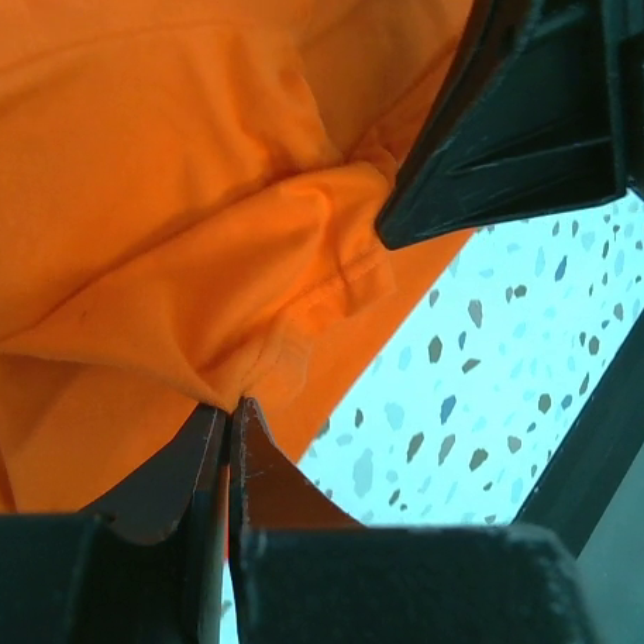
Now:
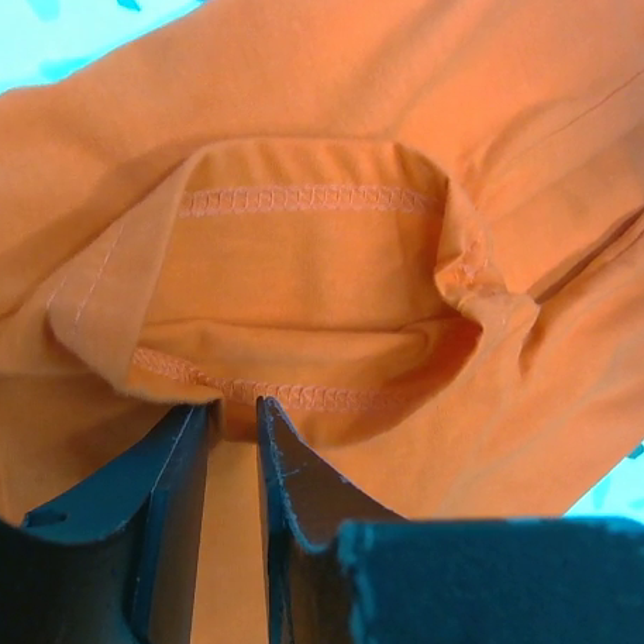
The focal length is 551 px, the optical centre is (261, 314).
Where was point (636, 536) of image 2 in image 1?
on the gripper
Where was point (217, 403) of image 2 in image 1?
moved
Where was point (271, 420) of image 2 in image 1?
on the gripper
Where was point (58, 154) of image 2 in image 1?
out of view
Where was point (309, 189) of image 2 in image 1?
out of view
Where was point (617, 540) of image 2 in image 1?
on the gripper
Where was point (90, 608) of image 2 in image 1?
on the gripper
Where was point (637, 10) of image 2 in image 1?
out of view
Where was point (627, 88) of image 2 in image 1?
out of view
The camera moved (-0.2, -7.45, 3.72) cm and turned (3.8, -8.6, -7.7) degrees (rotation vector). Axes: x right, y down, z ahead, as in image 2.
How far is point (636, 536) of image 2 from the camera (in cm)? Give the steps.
In image 1: it moves with the camera, so can't triangulate
Depth ≈ 3.4 cm
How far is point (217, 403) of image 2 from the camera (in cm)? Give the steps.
In image 1: it moved, so can't triangulate
Depth ≈ 14.8 cm
